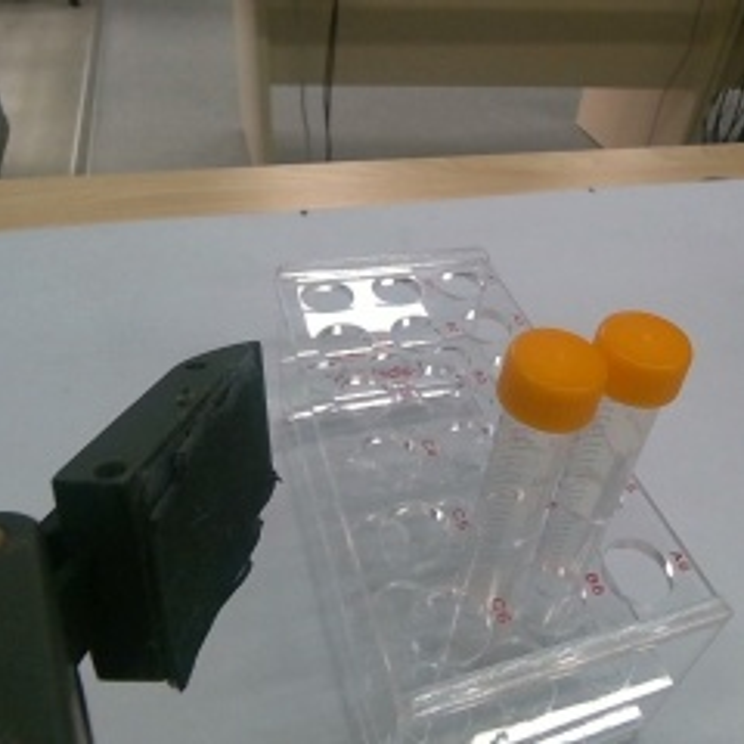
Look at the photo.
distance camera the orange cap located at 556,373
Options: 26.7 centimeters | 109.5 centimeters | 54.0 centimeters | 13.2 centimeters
13.2 centimeters
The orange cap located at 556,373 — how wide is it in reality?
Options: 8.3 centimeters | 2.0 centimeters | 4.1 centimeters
2.0 centimeters
